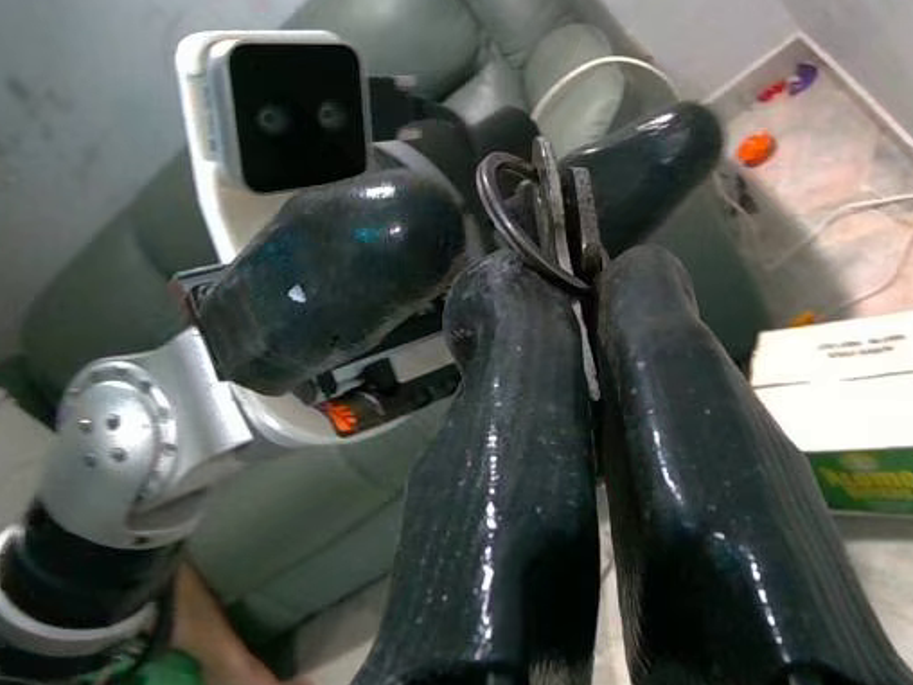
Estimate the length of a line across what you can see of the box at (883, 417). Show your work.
Real span ≈ 22.7 cm
Endpoints: (874, 317), (893, 512)
Span in the image = √((893 − 874)² + (512 − 317)²) = 196 px
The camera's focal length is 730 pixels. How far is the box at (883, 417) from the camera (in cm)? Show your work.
Depth = focal length × real span ÷ span in the image = 730 × 22.7 ÷ 196 = 84.5 cm
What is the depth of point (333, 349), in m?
0.14
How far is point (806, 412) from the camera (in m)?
0.86
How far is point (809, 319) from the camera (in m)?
1.07
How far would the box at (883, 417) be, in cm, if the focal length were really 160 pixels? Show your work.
Depth = focal length × real span ÷ span in the image = 160 × 22.7 ÷ 196 = 18.5 cm
